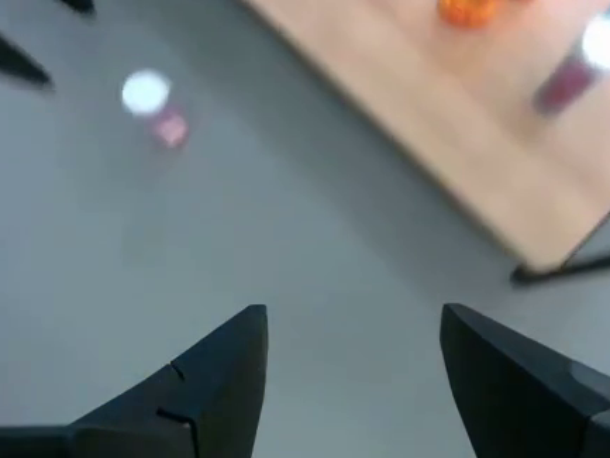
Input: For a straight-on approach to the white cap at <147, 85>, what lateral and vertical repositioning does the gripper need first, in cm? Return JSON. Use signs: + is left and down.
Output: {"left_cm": 11.7, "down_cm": -5.5}
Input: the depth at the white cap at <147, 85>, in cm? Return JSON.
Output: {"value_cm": 28.2}
